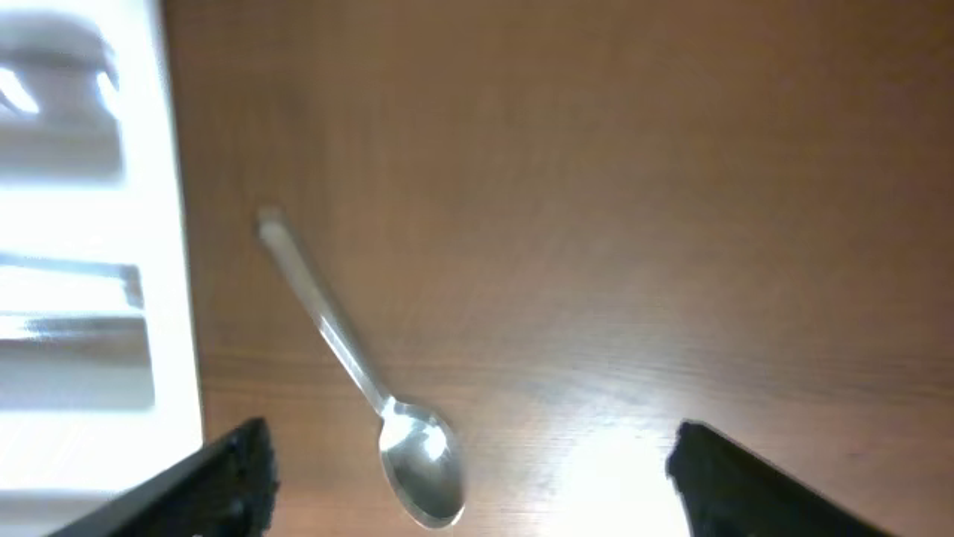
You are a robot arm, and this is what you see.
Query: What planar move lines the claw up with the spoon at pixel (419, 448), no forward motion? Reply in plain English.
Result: The gripper is lined up with the spoon at pixel (419, 448) once it moves 1.3 inches to the left and 5.7 inches down.
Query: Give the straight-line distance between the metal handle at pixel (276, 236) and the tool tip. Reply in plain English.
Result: The metal handle at pixel (276, 236) is located 7.8 inches from the end effector's fingertips.
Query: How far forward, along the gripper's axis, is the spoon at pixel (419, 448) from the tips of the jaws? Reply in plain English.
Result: The along-axis distance from the fingertips to the spoon at pixel (419, 448) works out to 5.6 inches.
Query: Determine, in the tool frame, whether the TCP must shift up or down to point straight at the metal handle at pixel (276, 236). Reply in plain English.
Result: In the tool frame, pointing straight at the metal handle at pixel (276, 236) requires the gripper to move down.
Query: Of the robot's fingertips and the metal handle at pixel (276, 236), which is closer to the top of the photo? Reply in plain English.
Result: The metal handle at pixel (276, 236) is nearer the top of the photo than the robot's fingertips.
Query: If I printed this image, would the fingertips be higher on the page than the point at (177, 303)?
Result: No.
